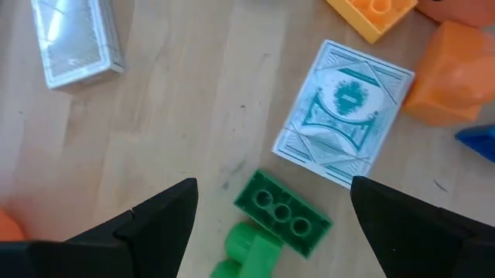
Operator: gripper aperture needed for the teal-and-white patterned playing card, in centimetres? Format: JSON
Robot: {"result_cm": 6.5}
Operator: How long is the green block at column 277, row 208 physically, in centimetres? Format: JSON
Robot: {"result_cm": 6.3}
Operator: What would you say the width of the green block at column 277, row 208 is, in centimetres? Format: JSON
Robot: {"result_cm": 3.2}
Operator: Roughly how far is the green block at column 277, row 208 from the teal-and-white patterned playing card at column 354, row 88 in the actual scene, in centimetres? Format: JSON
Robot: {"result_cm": 10.0}
